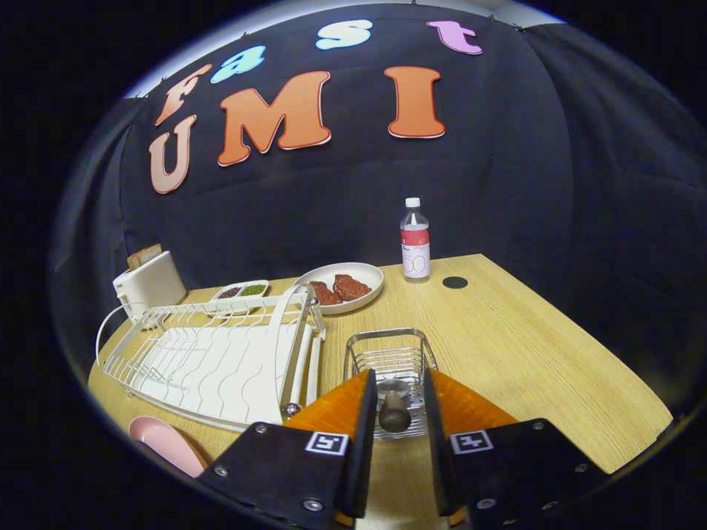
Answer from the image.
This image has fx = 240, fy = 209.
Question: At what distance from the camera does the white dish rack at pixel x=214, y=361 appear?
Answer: Approximately 11.9 in

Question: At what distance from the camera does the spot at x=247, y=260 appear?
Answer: Approximately 27.2 in

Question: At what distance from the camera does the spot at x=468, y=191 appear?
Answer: Approximately 22.9 in

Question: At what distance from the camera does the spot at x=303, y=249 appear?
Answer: Approximately 26.4 in

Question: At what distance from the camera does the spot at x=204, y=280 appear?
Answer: Approximately 28.7 in

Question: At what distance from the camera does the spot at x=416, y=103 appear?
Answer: Approximately 19.2 in

